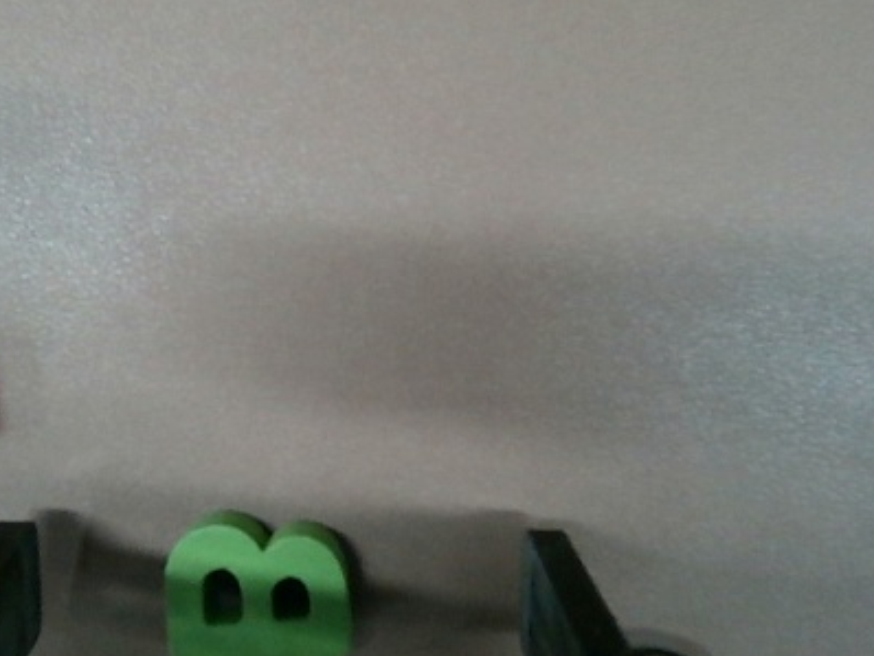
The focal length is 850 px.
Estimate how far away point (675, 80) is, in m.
0.151
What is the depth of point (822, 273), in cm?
15.0
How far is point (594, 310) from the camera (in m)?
0.151
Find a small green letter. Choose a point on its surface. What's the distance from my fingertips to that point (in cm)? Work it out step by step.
Where the fingertips would meet: pixel (280, 572), depth ≈ 16.4 cm
Small green letter: pixel (255, 602), depth ≈ 14.5 cm
Forward = object depth − fingertip depth = 14.5 − 16.4 = -1.9 cm
Right of the fingertips ≈ -0.3 cm
Down from the fingertips ≈ -0.2 cm
Straight-line distance = √(forward² + right² + down²) = √((-1.9)² + (-0.3)² + (-0.2)²) = 1.9 cm
